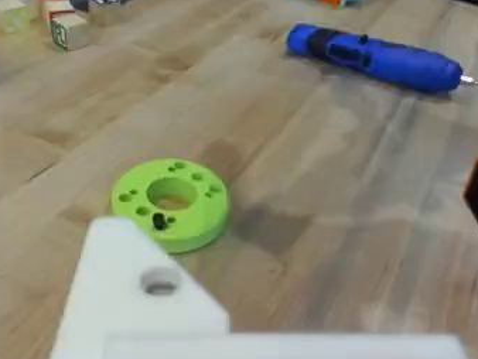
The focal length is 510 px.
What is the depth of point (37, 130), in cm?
46.2
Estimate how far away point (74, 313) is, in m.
0.10
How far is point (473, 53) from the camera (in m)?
0.71
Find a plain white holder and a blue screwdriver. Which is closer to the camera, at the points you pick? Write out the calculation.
Plain white holder: at (139, 311), depth ~ 10.1 cm
Blue screwdriver: at (375, 57), depth ~ 58.6 cm
Depths: 10.1 < 58.6
Closer: plain white holder
